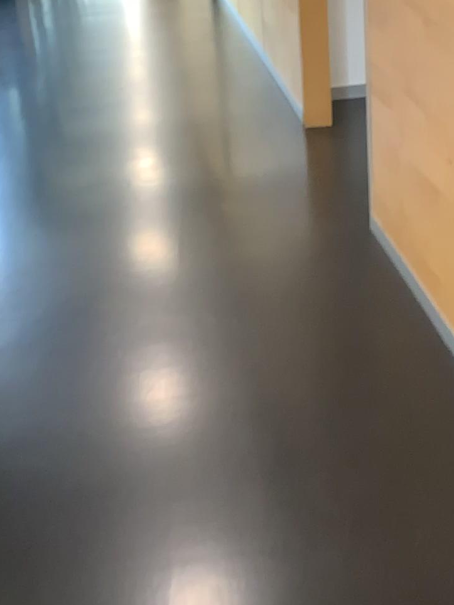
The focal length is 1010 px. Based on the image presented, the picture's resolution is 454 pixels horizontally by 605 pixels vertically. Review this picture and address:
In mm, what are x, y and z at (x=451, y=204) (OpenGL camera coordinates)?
(634, 276, -2810)

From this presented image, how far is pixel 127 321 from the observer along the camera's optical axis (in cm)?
351

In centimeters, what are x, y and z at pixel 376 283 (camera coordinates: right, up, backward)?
(54, 7, -364)

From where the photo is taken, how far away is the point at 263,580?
226cm

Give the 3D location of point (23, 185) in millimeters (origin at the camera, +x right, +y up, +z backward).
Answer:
(-982, 568, -4885)

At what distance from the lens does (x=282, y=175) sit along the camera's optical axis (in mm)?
4805

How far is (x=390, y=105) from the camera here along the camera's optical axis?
3.20 m

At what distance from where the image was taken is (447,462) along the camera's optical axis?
2604mm

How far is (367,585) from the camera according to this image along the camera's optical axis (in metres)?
2.22

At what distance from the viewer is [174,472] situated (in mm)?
2666

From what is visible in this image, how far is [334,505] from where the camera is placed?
8.15ft

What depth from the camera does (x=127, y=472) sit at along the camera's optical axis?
8.80 ft
